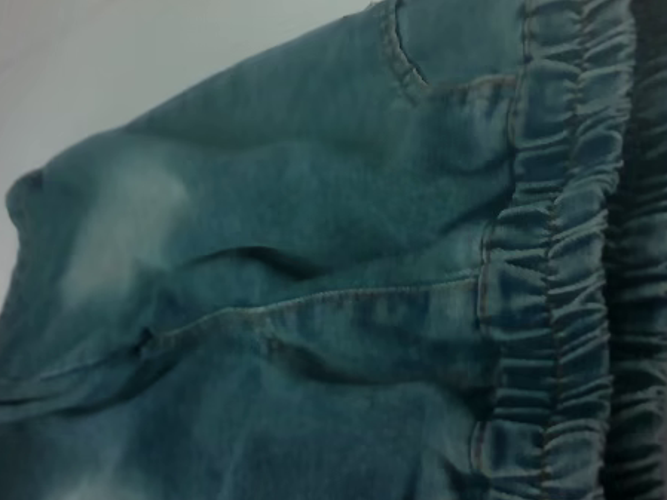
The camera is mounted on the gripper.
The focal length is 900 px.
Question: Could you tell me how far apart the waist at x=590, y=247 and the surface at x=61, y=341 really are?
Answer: 35.2 cm

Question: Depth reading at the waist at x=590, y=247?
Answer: 28.6 cm

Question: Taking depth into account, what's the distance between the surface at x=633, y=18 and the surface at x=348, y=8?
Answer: 18.1 cm

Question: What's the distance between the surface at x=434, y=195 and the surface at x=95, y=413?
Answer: 23.4 cm

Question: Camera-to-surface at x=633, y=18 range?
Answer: 29.6 cm

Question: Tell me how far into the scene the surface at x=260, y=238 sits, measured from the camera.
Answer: 40.1 cm

